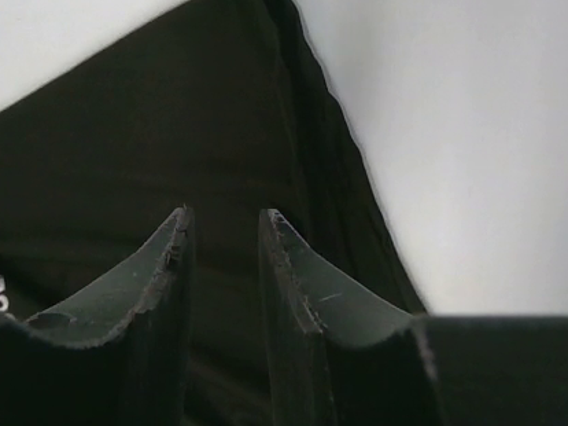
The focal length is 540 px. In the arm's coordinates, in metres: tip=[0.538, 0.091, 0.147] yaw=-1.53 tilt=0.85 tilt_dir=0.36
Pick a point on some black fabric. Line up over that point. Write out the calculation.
Black fabric: at (210, 113)
Where the gripper would land: (313, 169)
Gap right in the image ≈ -0.054 m
Gap up in the image ≈ 0.028 m
Image right, in the arm's axes = (cos(yaw), sin(yaw)) = (cos(-1.53), sin(-1.53)) = (0.041, -0.999)
Image up, in the arm's axes = (-sin(yaw), cos(yaw)) = (0.999, 0.041)
Move = gap right · image right + gap up · image up = -0.054 · (0.041, -0.999) + 0.028 · (0.999, 0.041) = (0.026, 0.055) m
New position = tip + move = (0.538, 0.091) + (0.026, 0.055) = (0.564, 0.146) m
Length of the move = √(0.026² + 0.055²) = 0.061 m
Already lined up (within 0.02 m)? 0.061 ≥ 0.02, so no
